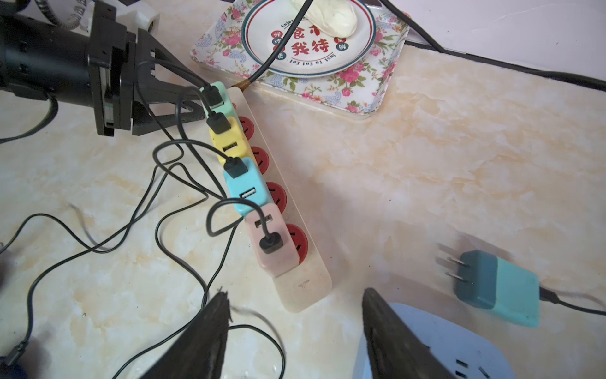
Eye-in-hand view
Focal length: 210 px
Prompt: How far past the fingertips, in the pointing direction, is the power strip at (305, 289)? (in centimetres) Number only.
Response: 5.8

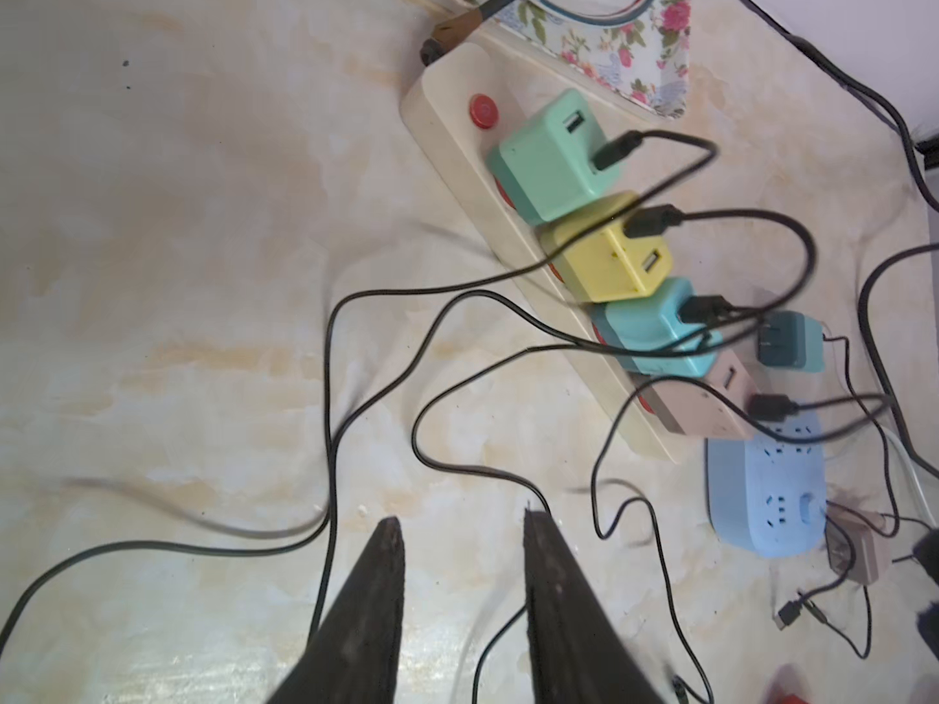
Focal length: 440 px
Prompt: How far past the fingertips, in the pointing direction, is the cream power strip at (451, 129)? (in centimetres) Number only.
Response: 15.8

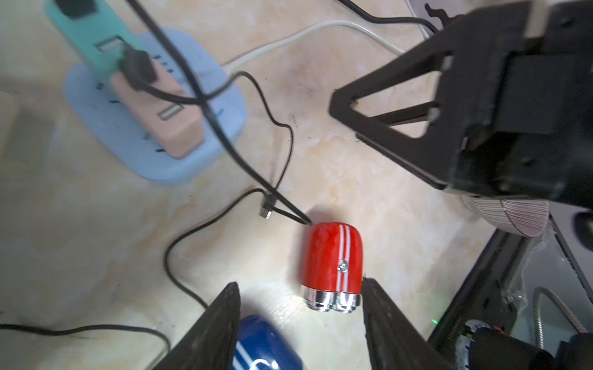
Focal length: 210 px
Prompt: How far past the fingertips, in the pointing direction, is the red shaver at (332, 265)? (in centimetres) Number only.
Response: 6.4

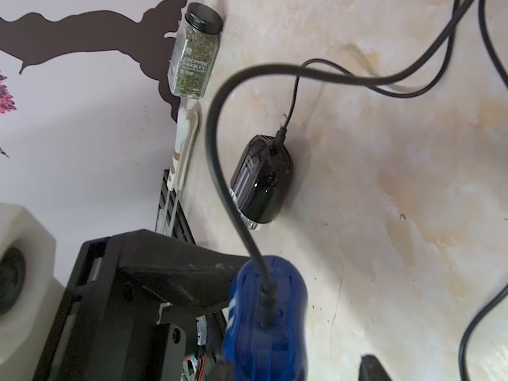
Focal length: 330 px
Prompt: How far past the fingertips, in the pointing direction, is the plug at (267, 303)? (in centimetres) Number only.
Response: 2.6

